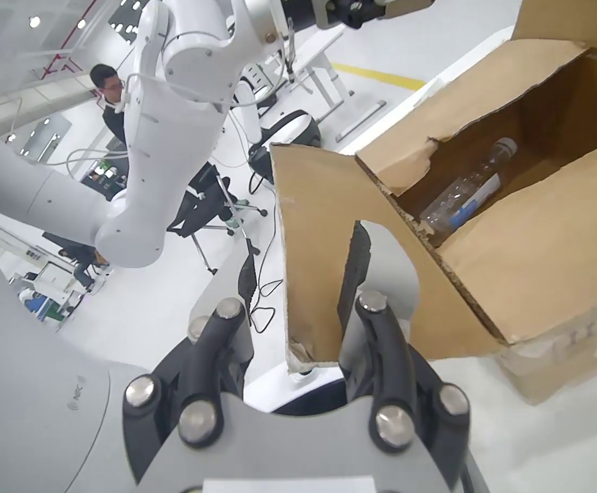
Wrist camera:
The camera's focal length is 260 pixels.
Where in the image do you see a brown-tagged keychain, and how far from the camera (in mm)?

I'd need a view that shows the brown-tagged keychain, and this one doesn't.

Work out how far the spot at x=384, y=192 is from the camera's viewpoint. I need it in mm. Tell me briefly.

Depth: 265 mm.

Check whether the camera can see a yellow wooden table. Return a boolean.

false

